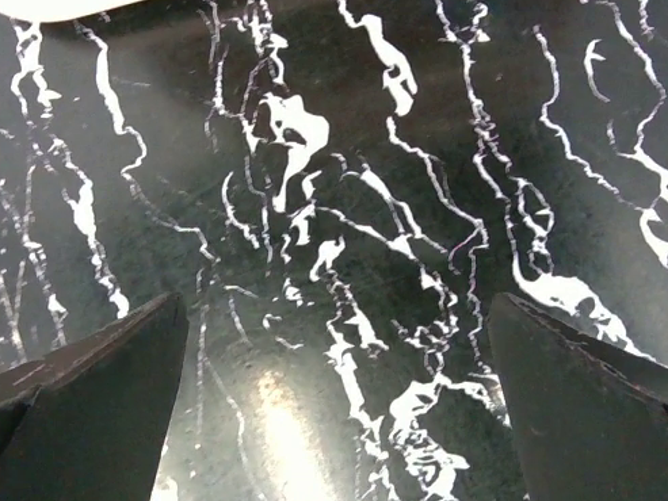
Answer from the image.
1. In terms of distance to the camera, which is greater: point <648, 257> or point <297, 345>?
Point <297, 345>
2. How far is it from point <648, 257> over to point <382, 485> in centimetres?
15.3 cm
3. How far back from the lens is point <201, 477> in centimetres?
26.5 cm
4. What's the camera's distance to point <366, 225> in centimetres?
24.8 cm
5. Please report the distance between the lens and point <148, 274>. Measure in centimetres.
27.4 cm
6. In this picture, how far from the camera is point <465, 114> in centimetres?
23.8 cm
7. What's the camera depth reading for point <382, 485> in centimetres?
24.3 cm
